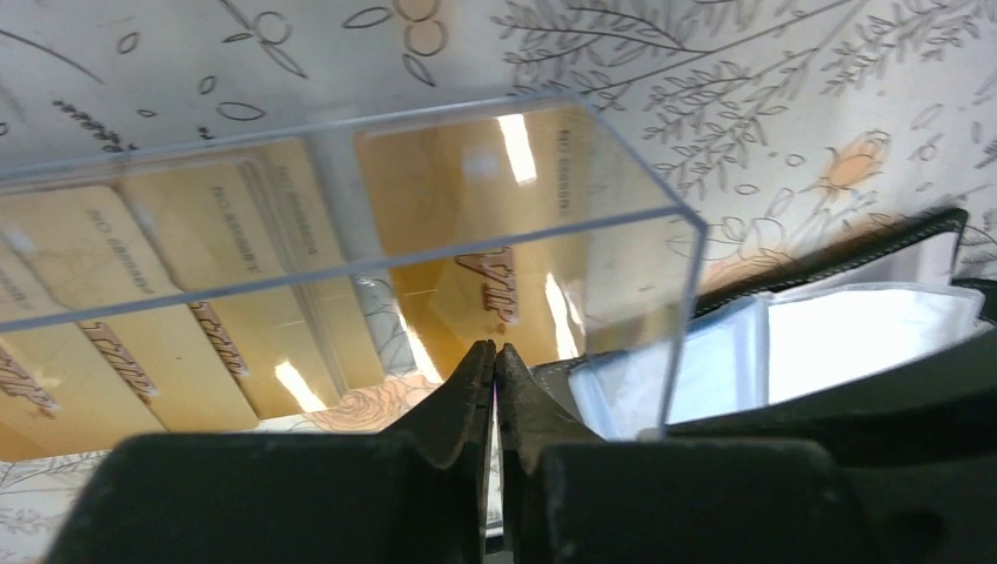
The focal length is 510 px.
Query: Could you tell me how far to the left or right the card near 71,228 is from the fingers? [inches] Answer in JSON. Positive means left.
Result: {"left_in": 3.8}
